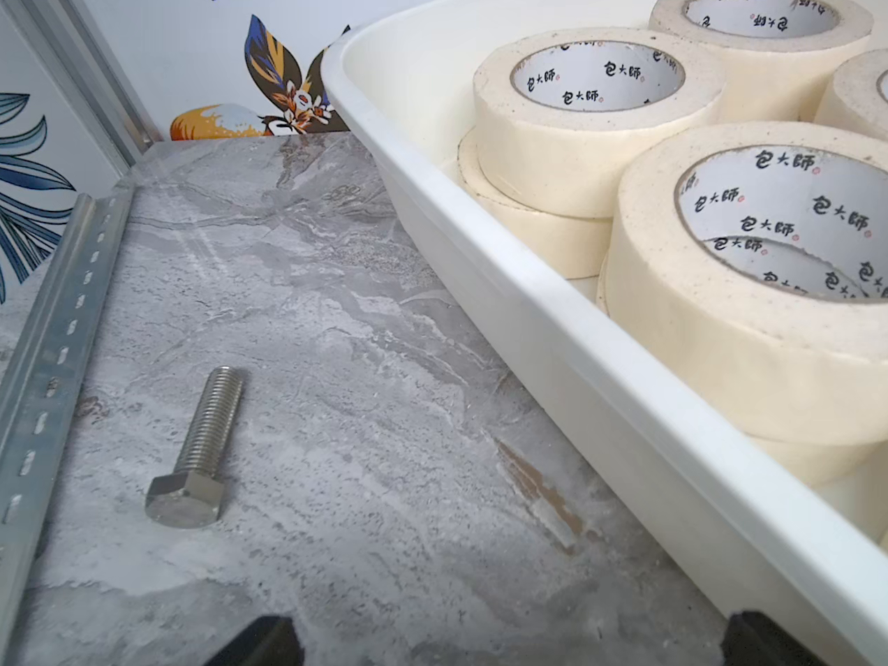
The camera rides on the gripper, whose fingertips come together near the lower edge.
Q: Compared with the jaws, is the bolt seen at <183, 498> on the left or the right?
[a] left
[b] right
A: a
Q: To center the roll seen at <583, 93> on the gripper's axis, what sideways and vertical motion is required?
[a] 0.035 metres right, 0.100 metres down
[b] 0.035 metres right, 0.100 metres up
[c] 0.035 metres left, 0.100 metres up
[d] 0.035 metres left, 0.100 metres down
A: b
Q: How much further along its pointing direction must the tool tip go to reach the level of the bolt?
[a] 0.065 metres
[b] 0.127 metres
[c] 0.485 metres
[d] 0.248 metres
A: a
